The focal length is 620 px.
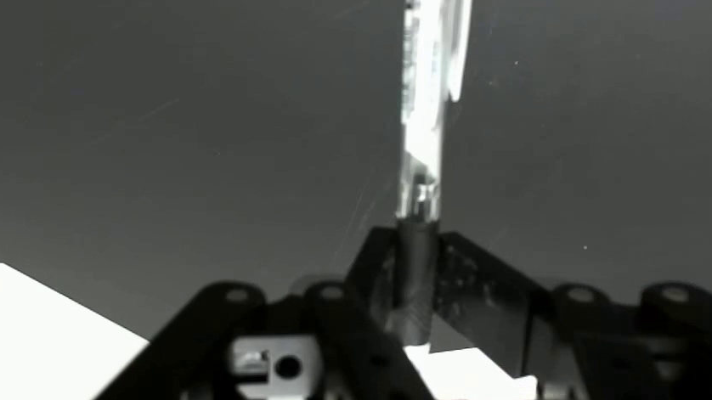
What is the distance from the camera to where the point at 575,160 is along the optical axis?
0.403 meters

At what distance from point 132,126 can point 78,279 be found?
313 millimetres

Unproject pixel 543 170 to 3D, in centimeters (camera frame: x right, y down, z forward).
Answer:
(12.0, -1.9, 41.4)

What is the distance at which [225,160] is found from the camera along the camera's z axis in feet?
1.488

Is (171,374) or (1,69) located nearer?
(171,374)

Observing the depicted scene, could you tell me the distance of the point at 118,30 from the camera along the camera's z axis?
36.5 centimetres

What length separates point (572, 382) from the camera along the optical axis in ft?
0.326

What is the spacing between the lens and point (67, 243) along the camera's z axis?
605 mm

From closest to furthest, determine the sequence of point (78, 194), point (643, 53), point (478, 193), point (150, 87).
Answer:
point (643, 53) < point (150, 87) < point (478, 193) < point (78, 194)

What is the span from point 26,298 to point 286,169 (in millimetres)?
942

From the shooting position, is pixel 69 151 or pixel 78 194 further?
pixel 78 194

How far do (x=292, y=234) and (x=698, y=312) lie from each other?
1.365 ft

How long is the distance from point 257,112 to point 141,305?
0.391m

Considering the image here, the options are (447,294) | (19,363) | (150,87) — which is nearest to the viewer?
(447,294)

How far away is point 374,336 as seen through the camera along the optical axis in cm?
10.6

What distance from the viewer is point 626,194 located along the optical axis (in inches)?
16.58

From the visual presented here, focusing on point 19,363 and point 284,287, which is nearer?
point 284,287

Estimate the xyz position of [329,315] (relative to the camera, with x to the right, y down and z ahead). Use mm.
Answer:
(-5, 21, 115)

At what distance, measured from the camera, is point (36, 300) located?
1.156 m

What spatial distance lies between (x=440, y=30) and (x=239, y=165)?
1.090ft

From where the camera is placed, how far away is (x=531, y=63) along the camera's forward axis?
34.7 cm

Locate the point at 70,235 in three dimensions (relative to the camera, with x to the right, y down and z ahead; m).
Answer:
(-0.280, 0.035, 0.591)
